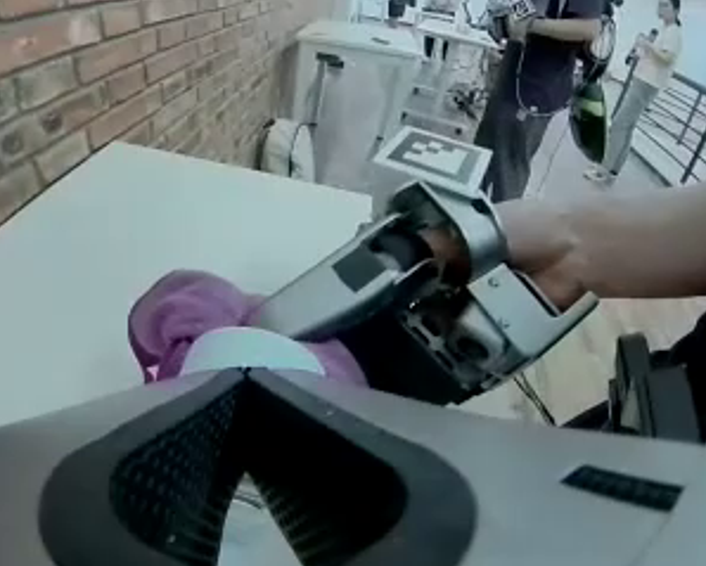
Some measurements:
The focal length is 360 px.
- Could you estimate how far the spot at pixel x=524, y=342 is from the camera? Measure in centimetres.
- The camera is 18.3 cm from the spot at pixel x=524, y=342.
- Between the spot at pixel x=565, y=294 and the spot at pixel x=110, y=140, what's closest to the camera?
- That's the spot at pixel x=565, y=294.
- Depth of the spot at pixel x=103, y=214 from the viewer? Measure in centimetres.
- Estimated at 37.5 cm.
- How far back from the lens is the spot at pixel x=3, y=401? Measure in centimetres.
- 21.2 cm, roughly.
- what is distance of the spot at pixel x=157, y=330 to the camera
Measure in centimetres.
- Depth: 17.4 cm.
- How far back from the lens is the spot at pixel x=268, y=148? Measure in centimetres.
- I'd say 150.3 cm.
